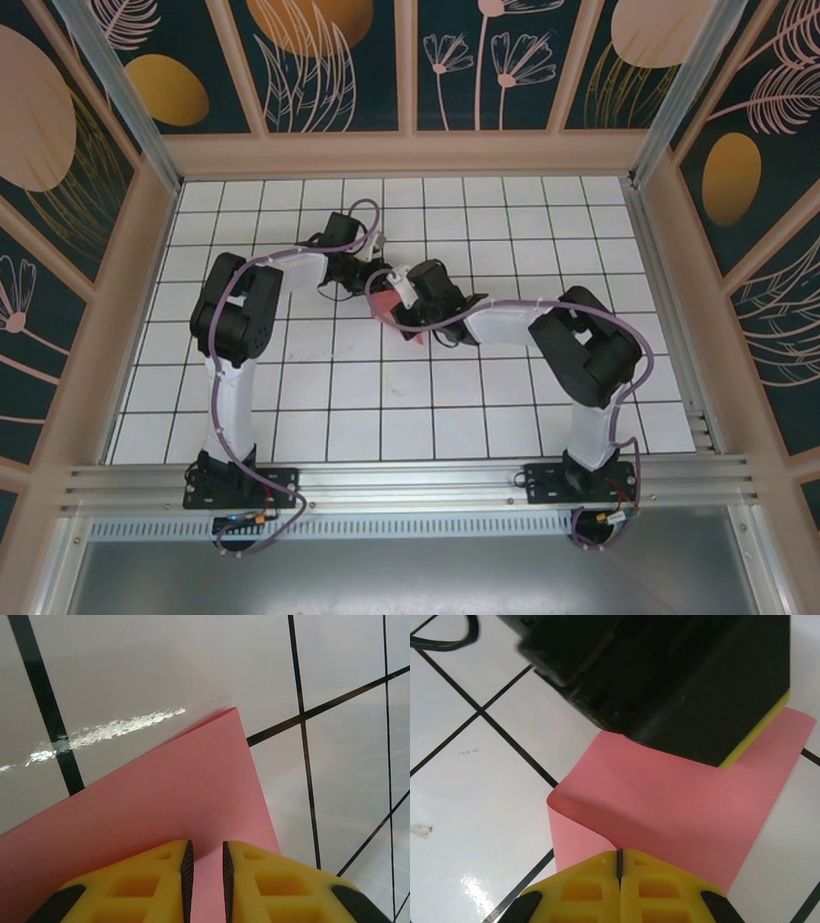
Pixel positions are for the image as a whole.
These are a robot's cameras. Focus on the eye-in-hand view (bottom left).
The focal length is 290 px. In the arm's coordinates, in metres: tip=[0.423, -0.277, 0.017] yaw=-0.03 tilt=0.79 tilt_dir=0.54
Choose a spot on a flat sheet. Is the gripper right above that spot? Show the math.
Flat sheet: at (154, 805)
Going straight down, the gripper lands at: (199, 849)
Offset right in the picture ≈ -0.017 m
Offset up in the picture ≈ 0.018 m
Picture right, in the arm's axes = (cos(yaw), sin(yaw)) = (cos(-0.03), sin(-0.03)) = (1.000, -0.030)
Picture up, in the arm's axes = (-sin(yaw), cos(yaw)) = (0.030, 1.000)
Move = offset right × picture right + offset up × picture up = -0.017 × (1.000, -0.030) + 0.018 × (0.030, 1.000) = (-0.016, 0.019) m
Target = tip + move = (0.423, -0.277) + (-0.016, 0.019) = (0.407, -0.258) m
Length of the move = √((-0.016)² + 0.019²) = 0.025 m
Lined up (within 0.02 m)? 0.025 ≥ 0.02, so no
